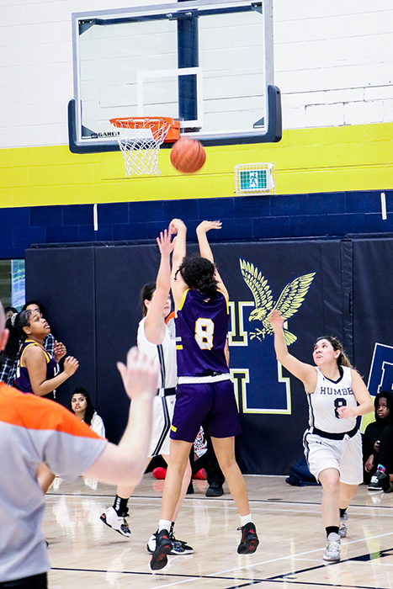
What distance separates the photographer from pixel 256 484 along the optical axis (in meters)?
18.4

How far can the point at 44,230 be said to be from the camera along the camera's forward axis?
2194cm

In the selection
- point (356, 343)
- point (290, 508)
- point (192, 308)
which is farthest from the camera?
point (356, 343)

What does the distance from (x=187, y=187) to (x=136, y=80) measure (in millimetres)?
2959

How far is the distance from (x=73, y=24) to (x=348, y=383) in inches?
264

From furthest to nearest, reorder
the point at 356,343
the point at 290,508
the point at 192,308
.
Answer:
the point at 356,343, the point at 290,508, the point at 192,308

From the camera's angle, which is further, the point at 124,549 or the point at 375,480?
the point at 375,480

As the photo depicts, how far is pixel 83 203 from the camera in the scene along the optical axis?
2149 centimetres

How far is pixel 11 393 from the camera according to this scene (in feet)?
13.9

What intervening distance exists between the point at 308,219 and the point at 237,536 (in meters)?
7.11

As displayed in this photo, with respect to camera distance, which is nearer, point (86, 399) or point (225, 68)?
point (225, 68)

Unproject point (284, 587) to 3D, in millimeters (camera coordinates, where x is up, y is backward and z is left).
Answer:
(-1717, -10087, -512)

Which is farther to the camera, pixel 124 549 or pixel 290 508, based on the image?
pixel 290 508

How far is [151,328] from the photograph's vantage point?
1129 cm

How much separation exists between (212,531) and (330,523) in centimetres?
235

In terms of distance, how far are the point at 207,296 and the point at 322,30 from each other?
28.2 ft

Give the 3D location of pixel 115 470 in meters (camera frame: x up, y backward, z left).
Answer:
(-0.42, -4.09, 0.19)

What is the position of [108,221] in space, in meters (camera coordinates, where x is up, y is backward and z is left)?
(0.90, -21.34, 1.08)

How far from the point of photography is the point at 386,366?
18563 mm

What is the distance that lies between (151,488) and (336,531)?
710 cm

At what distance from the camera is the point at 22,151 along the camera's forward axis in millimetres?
21950

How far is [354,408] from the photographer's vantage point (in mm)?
11647

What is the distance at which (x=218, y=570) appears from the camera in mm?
10953
